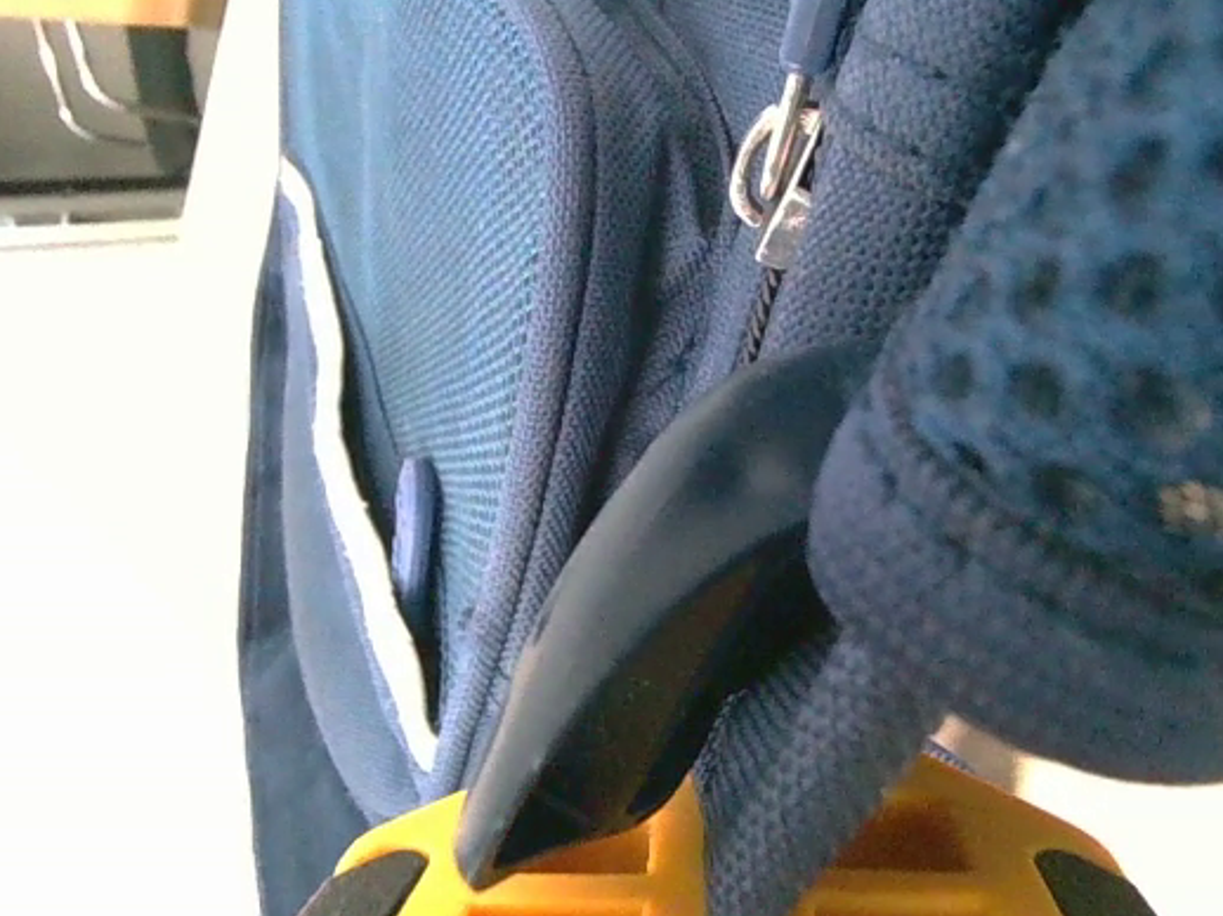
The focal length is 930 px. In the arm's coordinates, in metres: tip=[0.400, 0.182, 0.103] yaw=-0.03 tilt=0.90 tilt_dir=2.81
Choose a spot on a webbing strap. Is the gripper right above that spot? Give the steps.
Webbing strap: pixel (768, 794)
Where the gripper would land: (1163, 535)
Gap right in the image ~ 0.027 m, after correcting for the viewing angle (in raw pixels, the point is left of the landing spot)
Gap up in the image ~ 0.018 m, after correcting for the viewing angle (in raw pixels, the point is below the landing spot)
Image right, in the arm's axes = (cos(yaw), sin(yaw)) = (cos(-0.03), sin(-0.03)) = (1.000, -0.030)
Image up, in the arm's axes = (-sin(yaw), cos(yaw)) = (0.030, 1.000)
Move = gap right * image right + gap up * image up = 0.027 * (1.000, -0.030) + 0.018 * (0.030, 1.000) = (0.028, 0.017) m
Target = tip + move = (0.400, 0.182) + (0.028, 0.017) = (0.428, 0.199) m
Distance to move = sqrt(0.028**2 + 0.017**2) = 0.033 m
Lined up (within 0.02 m)? 0.033 >= 0.02, so no
